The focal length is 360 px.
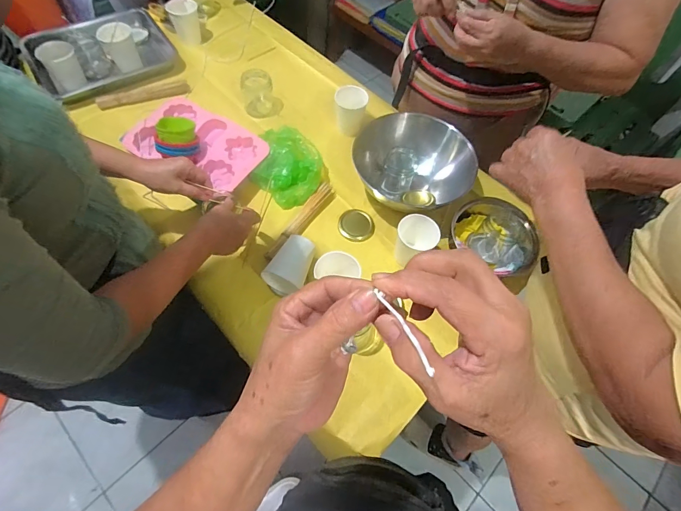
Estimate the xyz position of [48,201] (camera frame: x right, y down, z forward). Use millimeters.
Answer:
(-275, -50, 338)

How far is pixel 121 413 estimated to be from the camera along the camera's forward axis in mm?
1024

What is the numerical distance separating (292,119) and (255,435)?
0.73 metres

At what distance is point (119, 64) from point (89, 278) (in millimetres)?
647

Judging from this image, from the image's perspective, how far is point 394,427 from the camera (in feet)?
1.75

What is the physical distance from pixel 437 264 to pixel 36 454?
1304 millimetres

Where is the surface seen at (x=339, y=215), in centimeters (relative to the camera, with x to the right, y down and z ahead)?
(-0.3, -8.0, 70.8)

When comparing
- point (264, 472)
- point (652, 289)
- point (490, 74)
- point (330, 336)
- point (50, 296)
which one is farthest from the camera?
point (490, 74)

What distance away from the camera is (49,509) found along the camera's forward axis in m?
0.97

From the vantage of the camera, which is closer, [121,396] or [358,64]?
[121,396]

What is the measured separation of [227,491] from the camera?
0.24 metres

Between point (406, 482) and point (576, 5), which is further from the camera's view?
point (576, 5)

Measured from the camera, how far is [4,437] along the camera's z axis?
1010 millimetres

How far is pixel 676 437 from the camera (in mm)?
298

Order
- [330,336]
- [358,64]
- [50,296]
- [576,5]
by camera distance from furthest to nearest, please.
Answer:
[358,64], [576,5], [50,296], [330,336]

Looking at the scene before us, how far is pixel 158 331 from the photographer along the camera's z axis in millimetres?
628

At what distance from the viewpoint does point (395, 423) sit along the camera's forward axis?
536 mm

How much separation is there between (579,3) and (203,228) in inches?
26.32

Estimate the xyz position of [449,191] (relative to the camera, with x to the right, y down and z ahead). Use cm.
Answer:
(21.8, -12.9, 72.3)

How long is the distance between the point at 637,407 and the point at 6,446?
143.0 cm

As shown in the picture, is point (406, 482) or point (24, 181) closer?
point (24, 181)

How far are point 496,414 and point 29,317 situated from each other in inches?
13.82

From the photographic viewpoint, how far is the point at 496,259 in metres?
0.67
